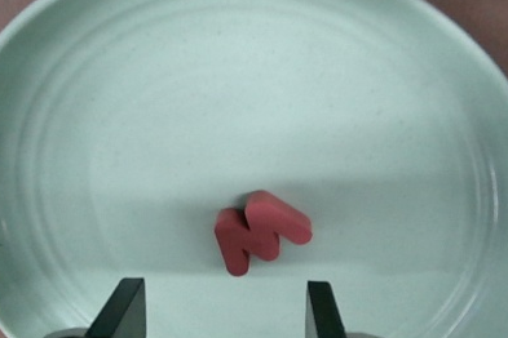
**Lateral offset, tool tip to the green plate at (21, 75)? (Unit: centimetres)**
Left 6.6 cm.

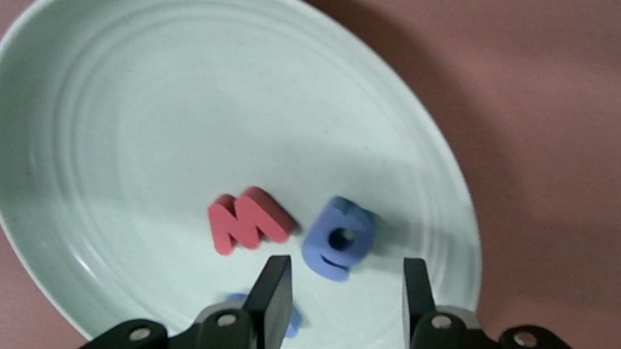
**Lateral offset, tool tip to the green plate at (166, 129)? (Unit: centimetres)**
Left 7.4 cm.

